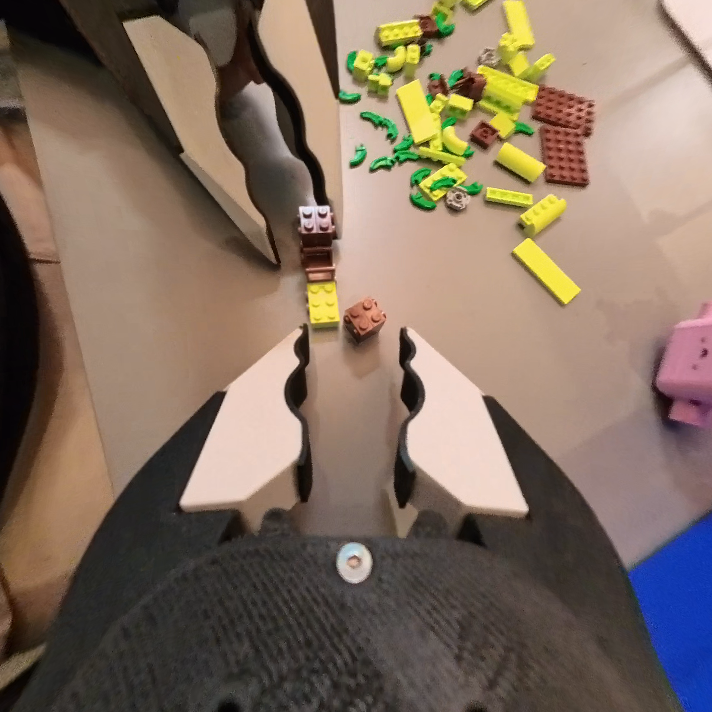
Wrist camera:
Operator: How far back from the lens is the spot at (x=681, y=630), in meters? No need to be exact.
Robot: Depth: 0.12 m.
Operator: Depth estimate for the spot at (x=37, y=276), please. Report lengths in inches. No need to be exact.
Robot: 7 in.
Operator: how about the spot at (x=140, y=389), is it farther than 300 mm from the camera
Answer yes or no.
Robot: No.
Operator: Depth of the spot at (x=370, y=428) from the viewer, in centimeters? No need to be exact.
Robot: About 17 cm from the camera.
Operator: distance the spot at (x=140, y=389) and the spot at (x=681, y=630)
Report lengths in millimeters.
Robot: That's roughly 265 mm.
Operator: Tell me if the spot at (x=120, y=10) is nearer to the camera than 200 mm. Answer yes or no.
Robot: Yes.
